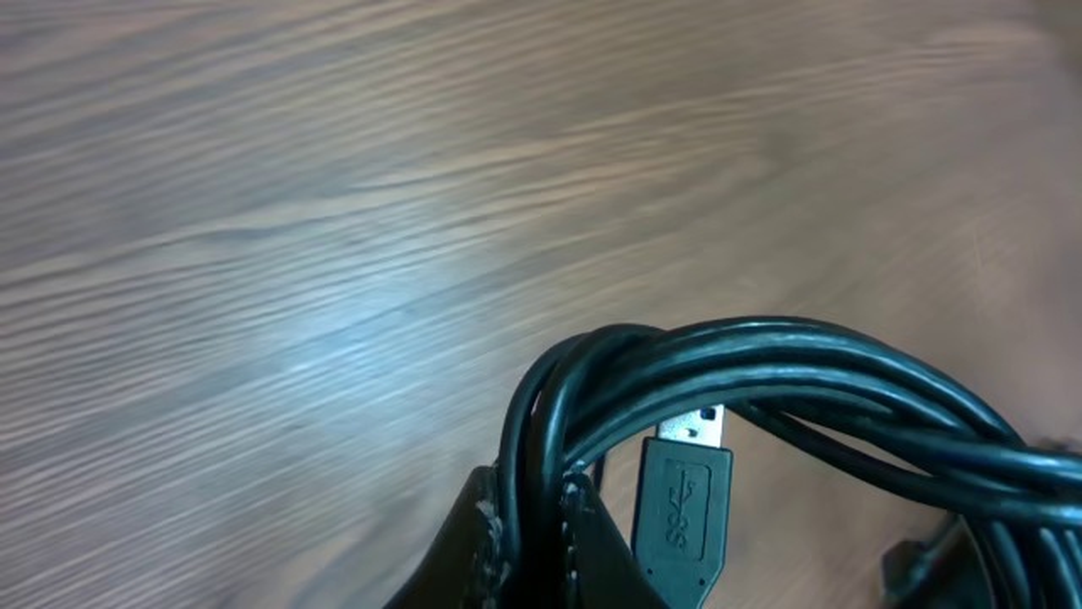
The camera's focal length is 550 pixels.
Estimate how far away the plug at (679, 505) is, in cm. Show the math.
Physical size: about 1.6 cm
Edge pixels: (637, 502), (728, 510)
Size in pixels = sqrt((728 - 637)^2 + (510 - 502)^2) = 91 px
Depth = focal length * physical size / size in pixels = 550 * 1.6 / 91 = 9.7 cm
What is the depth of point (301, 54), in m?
0.308
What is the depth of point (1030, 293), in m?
0.501
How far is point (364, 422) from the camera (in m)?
0.267
